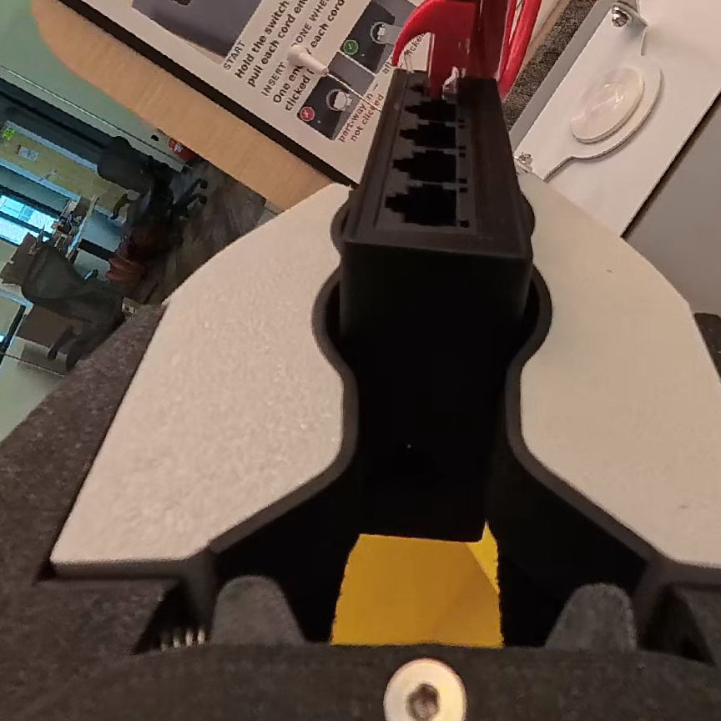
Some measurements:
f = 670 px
What depth would a depth sensor at the camera report for the spot at pixel (326, 562)? Round it.
0.08 metres.
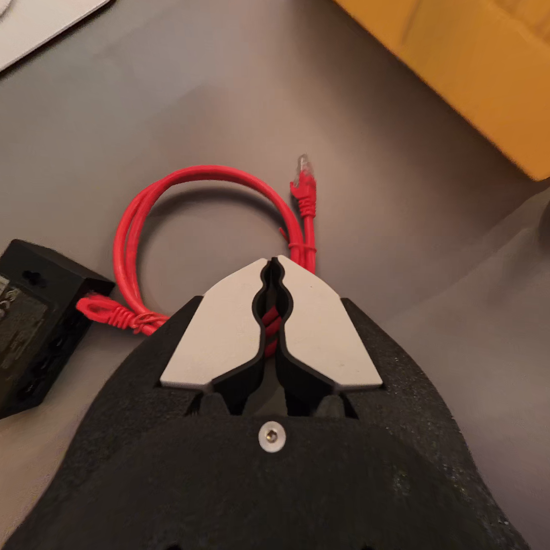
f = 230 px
What depth would a depth sensor at the camera report for the spot at pixel (542, 385)? Round it.
0.13 metres.
